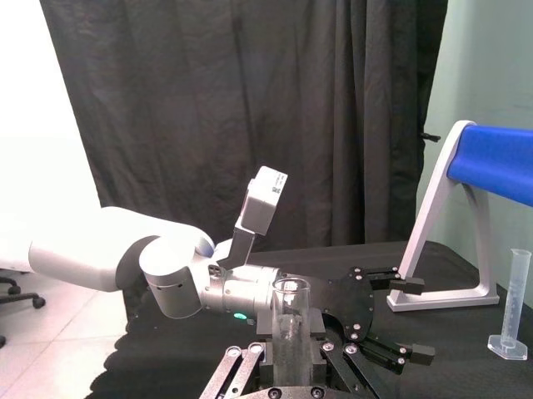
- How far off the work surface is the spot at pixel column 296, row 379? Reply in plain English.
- Its height is 8.3 in.
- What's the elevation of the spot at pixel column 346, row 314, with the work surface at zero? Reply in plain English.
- It's 4.6 in up.
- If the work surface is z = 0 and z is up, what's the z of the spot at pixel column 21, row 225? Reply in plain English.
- It's 7.9 in up.
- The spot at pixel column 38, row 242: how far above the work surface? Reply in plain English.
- It's 7.2 in up.
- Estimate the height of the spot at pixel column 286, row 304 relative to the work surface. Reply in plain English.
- Its height is 9.2 in.
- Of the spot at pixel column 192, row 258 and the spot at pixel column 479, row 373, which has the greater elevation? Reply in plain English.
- It's the spot at pixel column 192, row 258.
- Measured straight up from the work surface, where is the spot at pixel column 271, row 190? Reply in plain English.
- Its height is 9.8 in.
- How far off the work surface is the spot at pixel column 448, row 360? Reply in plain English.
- It's 0.0 in up.
